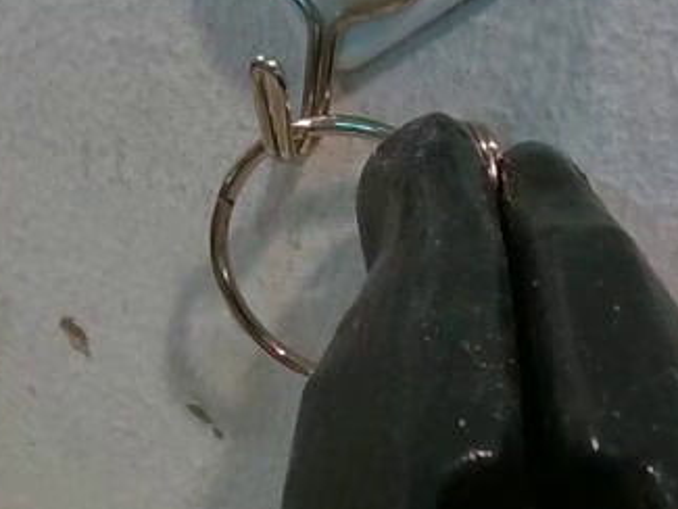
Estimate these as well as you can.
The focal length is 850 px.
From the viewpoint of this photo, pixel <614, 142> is 4 in away.
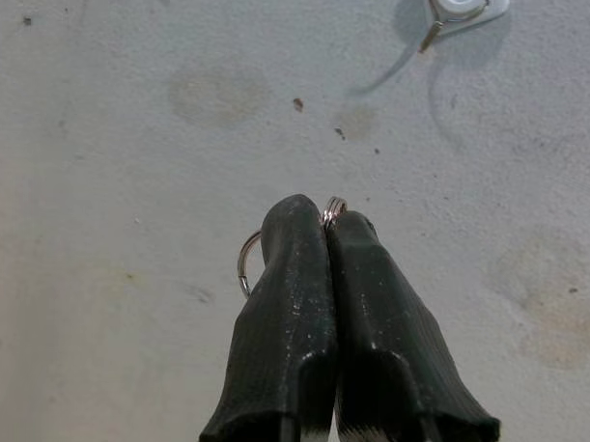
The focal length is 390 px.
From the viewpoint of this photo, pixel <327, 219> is 4 in away.
